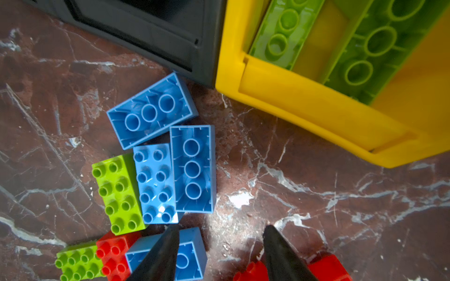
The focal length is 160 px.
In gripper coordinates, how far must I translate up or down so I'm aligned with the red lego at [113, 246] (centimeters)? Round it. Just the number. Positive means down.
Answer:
5
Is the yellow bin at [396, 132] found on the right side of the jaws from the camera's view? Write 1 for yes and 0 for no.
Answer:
1
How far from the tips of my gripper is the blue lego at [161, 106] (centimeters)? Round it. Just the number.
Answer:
9
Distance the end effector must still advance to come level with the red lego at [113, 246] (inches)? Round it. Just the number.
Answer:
1
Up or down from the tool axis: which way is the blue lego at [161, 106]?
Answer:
up
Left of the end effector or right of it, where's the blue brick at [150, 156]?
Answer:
left
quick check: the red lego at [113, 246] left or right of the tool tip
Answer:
left
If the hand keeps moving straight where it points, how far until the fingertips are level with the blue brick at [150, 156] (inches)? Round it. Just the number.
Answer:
2
